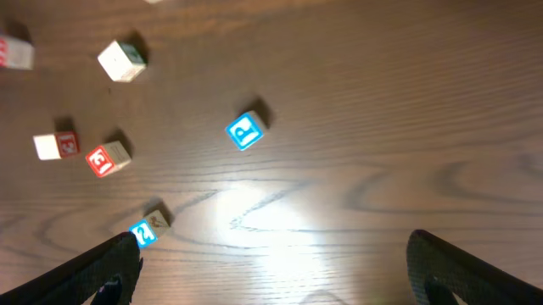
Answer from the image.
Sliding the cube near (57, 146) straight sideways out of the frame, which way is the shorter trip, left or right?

Left.

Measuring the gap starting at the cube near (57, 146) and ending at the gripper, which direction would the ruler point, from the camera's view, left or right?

Right.

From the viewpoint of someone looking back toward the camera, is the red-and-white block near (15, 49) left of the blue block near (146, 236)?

No.

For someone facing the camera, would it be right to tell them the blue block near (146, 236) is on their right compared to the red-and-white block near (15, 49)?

No.

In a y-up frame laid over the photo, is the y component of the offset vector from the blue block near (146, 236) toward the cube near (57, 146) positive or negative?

Positive.

